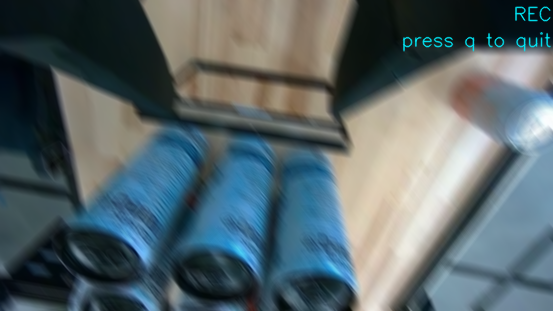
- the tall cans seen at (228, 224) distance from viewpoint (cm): 18.1
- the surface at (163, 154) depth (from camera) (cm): 23.7
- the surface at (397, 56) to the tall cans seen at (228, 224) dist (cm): 14.9
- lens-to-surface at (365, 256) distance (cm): 58.2
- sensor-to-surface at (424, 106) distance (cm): 41.6
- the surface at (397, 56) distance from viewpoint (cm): 6.1
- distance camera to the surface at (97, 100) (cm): 44.8
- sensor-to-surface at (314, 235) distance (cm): 18.9
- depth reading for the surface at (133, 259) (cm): 17.3
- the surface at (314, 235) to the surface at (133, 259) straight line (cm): 11.7
